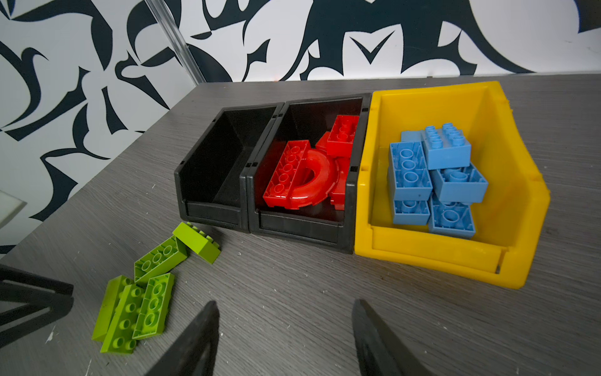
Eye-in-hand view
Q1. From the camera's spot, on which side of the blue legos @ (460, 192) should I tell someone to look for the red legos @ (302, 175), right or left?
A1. Left

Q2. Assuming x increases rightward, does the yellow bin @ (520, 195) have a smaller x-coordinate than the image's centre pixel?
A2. No

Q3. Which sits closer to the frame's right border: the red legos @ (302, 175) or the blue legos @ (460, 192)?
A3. The blue legos

